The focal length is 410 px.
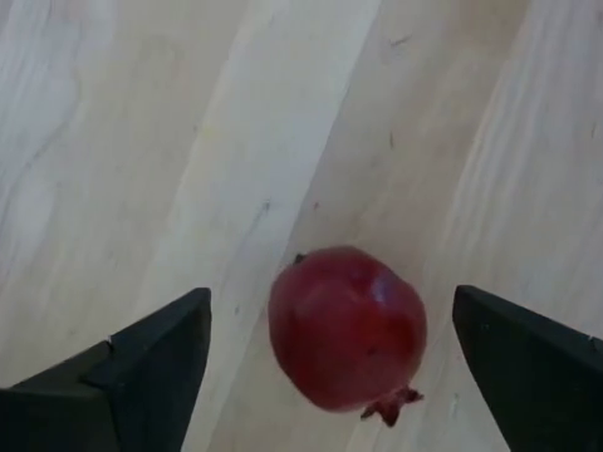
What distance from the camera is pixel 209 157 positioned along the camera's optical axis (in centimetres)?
15.1

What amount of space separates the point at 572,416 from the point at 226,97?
0.14m

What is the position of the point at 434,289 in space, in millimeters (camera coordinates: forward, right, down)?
(141, 46, 22)

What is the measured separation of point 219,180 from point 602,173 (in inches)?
5.16

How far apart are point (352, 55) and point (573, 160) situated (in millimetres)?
83

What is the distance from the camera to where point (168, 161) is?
6.01 inches

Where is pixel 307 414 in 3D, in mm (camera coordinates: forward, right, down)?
(145, 2, 68)

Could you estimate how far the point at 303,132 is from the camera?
0.15 meters

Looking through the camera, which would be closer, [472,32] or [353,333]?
[353,333]

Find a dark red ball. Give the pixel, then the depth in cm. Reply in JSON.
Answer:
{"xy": [347, 328], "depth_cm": 10.4}

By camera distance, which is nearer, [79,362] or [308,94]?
[79,362]

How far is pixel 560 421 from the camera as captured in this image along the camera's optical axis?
70 millimetres

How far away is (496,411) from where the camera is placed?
0.09 m

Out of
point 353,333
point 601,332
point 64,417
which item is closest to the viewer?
point 64,417

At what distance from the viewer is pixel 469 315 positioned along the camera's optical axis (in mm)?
99

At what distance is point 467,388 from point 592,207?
73 millimetres

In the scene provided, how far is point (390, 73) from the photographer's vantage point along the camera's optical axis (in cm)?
14.4

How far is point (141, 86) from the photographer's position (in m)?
0.15
